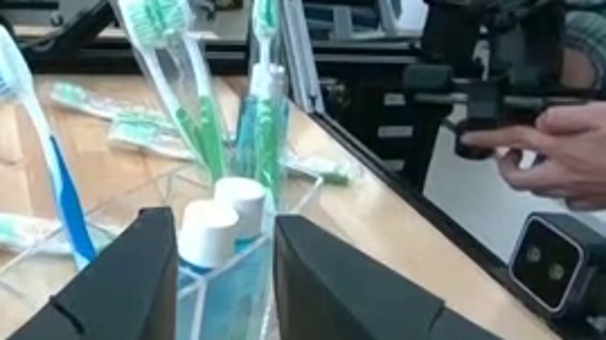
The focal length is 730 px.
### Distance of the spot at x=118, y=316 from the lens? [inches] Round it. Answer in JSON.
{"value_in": 3}

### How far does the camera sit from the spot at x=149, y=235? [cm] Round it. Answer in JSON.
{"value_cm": 10}

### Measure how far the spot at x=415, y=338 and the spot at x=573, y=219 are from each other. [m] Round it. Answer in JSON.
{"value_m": 0.41}

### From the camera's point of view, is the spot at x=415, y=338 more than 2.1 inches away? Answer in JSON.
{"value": true}

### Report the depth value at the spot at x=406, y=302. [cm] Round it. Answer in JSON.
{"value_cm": 8}

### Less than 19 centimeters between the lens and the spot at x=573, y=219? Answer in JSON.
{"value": false}

